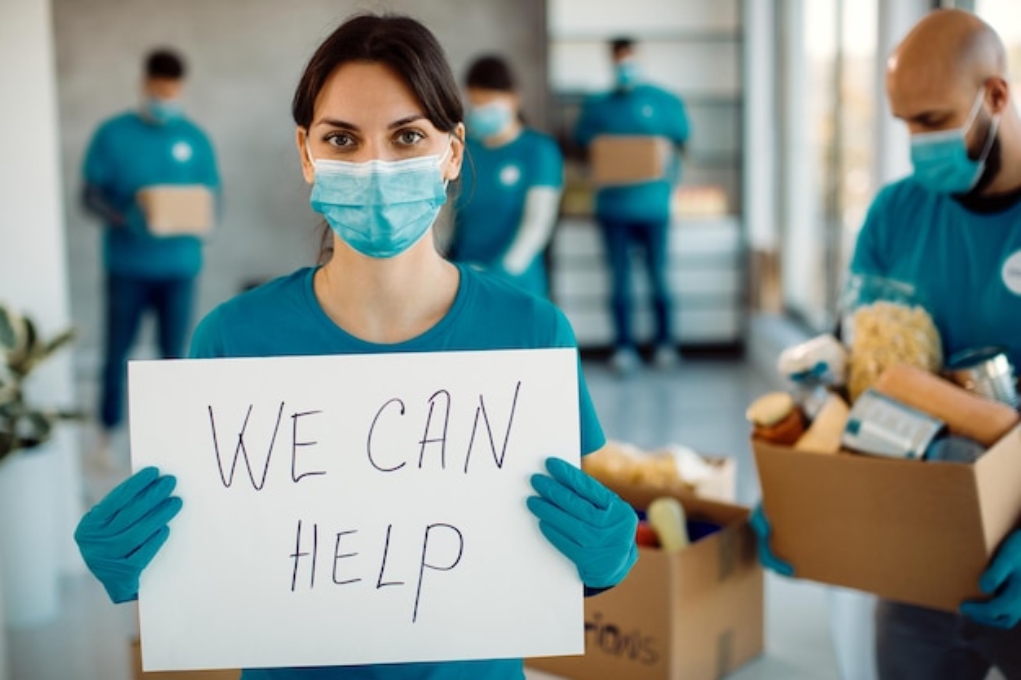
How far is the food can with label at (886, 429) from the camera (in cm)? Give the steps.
Edges: (849, 414), (927, 449)
Actual span ≈ 14.0 cm
Span in the image = √((927 − 849)² + (449 − 414)²) = 85 px
Focal length ≈ 1170 px
Distance = focal length × actual span / span in the image = 1170 × 14.0 / 85 = 192.7 cm
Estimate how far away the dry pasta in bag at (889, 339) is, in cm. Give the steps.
Edges: (853, 273), (853, 401)
Actual span ≈ 22.8 cm
Span in the image = 401 − 273 = 128 px
Distance = focal length × actual span / span in the image = 1170 × 22.8 / 128 = 208.4 cm
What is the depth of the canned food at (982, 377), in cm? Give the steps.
Edges: (945, 373), (1020, 402)
Actual span ≈ 13.2 cm
Span in the image = √((1020 − 945)² + (402 − 373)²) = 80 px
Distance = focal length × actual span / span in the image = 1170 × 13.2 / 80 = 193.1 cm
